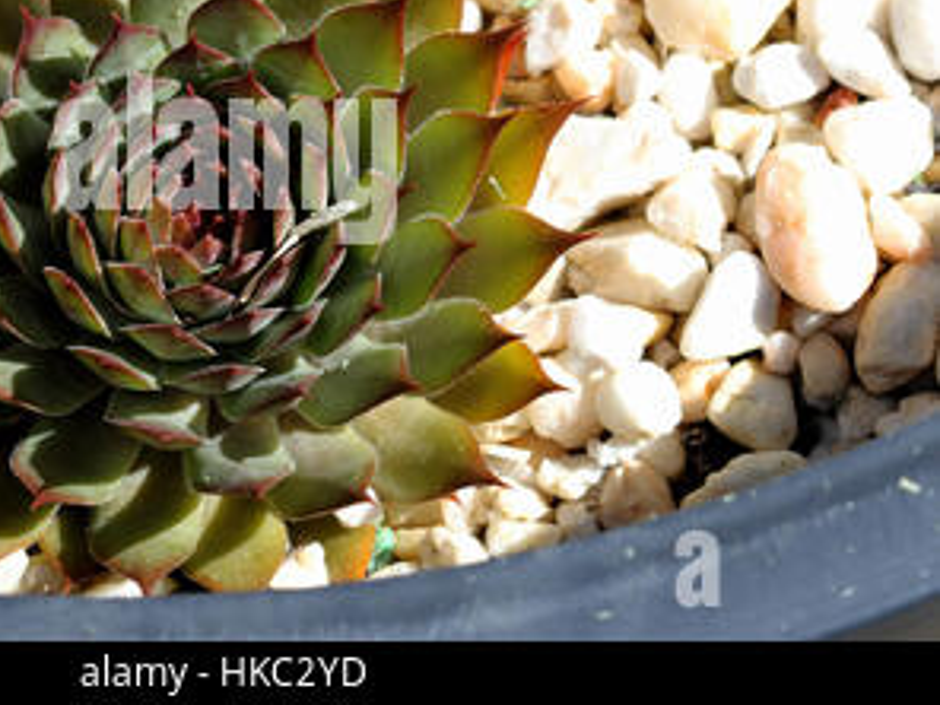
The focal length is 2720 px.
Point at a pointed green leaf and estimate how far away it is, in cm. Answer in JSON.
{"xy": [446, 341], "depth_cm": 34.2}
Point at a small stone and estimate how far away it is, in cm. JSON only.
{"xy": [608, 163], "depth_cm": 38.0}
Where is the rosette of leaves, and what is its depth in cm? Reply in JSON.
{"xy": [173, 284], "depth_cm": 33.2}
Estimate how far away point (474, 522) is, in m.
0.372
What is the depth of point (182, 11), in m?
0.354
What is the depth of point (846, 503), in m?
0.304
